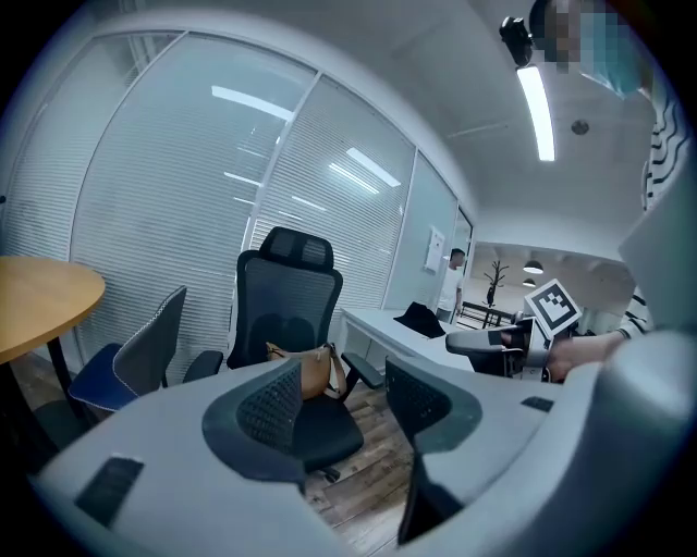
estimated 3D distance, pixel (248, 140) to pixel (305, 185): 40.9 cm
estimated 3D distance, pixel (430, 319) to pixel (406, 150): 154.9 cm
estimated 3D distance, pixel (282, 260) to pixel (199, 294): 47.4 cm
